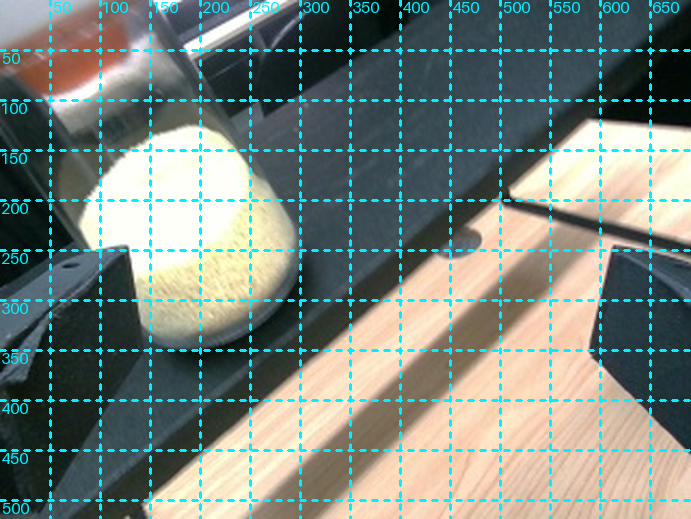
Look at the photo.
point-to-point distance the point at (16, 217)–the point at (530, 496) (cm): 230.3
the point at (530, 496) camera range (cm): 26.6
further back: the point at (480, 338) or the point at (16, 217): point at (16, 217)
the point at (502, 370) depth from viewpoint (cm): 33.0
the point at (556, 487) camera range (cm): 26.4
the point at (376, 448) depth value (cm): 31.9
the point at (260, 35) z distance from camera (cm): 241.4
